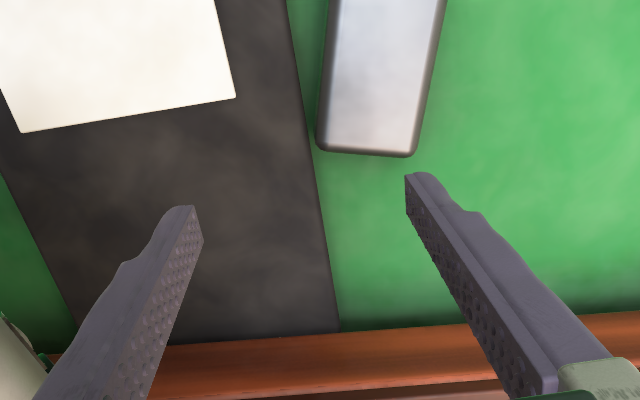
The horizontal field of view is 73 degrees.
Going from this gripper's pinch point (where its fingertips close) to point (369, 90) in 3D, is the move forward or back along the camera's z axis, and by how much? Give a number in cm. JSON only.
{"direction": "forward", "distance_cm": 5.7}

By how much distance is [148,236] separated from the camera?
268 millimetres

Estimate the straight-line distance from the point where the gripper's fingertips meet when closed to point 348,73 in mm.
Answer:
89

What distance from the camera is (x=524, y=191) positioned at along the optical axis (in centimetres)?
28.9

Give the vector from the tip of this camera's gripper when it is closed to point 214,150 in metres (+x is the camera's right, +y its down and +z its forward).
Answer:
(-0.054, -0.032, 0.080)

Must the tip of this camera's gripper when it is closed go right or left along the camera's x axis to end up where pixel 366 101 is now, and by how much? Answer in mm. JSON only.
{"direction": "right", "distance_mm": 32}

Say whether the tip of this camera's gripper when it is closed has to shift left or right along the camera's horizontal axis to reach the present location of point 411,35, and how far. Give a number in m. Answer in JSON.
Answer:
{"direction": "right", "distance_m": 0.053}

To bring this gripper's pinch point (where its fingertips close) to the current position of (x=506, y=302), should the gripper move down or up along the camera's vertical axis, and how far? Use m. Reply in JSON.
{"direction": "down", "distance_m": 0.019}

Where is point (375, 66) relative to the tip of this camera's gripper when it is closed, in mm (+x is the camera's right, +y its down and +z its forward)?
(35, -72, 52)

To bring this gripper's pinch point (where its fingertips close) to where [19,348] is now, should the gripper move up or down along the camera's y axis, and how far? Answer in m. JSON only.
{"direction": "down", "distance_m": 0.037}

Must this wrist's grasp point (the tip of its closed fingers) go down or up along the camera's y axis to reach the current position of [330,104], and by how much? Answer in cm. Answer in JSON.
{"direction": "up", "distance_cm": 5.4}

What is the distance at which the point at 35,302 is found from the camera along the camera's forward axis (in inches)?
11.89

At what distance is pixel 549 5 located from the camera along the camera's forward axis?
0.241 m

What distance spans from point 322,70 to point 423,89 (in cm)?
5.4

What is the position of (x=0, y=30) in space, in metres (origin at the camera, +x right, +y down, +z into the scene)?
(-0.159, -0.084, 0.213)

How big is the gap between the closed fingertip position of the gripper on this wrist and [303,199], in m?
0.096

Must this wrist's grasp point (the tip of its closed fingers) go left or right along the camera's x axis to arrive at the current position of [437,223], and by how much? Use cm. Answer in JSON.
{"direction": "right", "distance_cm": 4.2}

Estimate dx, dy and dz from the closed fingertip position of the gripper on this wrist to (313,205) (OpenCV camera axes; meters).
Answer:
(0.003, 0.000, 0.098)

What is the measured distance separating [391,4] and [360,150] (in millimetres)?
75

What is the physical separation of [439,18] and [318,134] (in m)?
0.084
